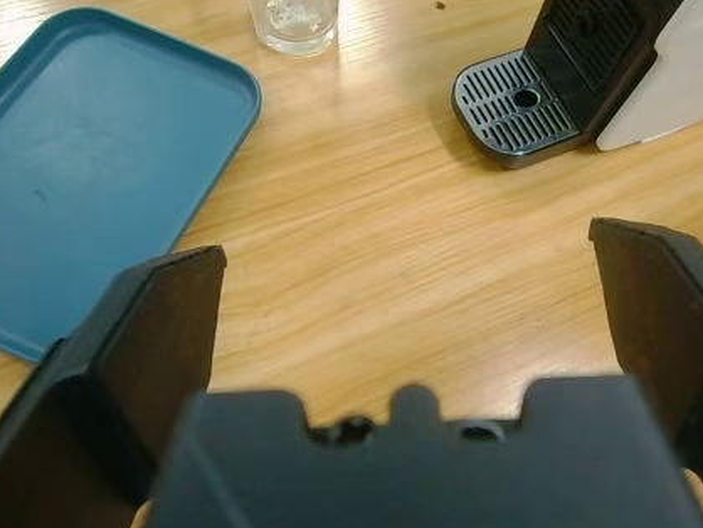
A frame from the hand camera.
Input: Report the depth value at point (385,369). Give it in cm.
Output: Around 30.9 cm.
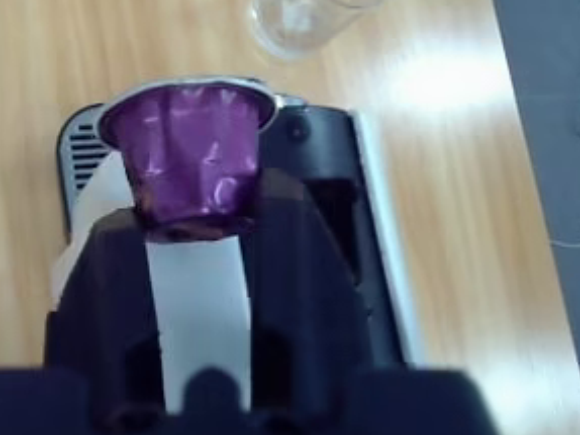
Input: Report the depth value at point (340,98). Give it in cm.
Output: Around 47.6 cm.
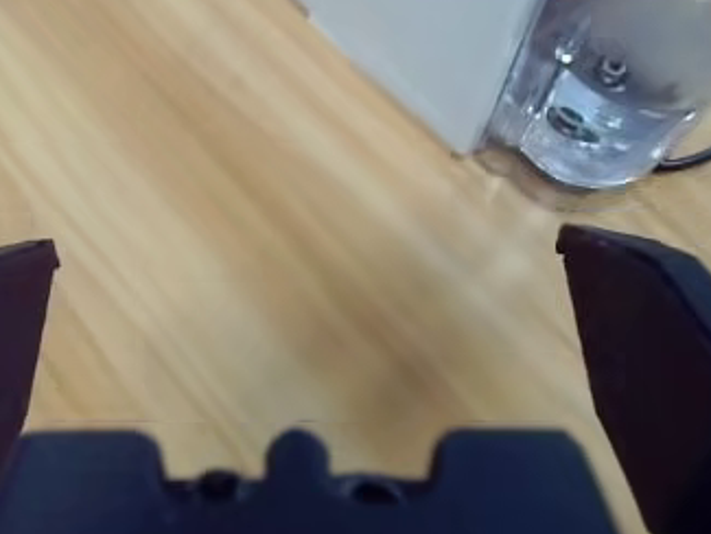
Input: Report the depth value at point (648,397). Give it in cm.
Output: Around 9.6 cm.
